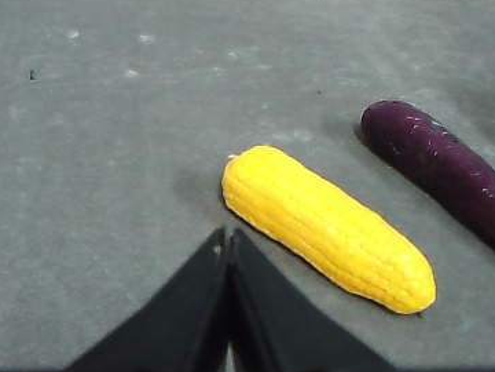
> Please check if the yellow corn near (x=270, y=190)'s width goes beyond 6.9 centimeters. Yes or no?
No
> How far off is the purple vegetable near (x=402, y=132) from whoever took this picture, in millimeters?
Maybe 434 millimeters.
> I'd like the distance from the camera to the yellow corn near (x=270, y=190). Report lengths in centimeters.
About 35.0 centimeters.
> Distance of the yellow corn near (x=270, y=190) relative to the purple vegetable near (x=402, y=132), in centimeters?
The distance is about 13.2 centimeters.
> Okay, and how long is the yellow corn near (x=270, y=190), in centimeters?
It's 13.3 centimeters long.
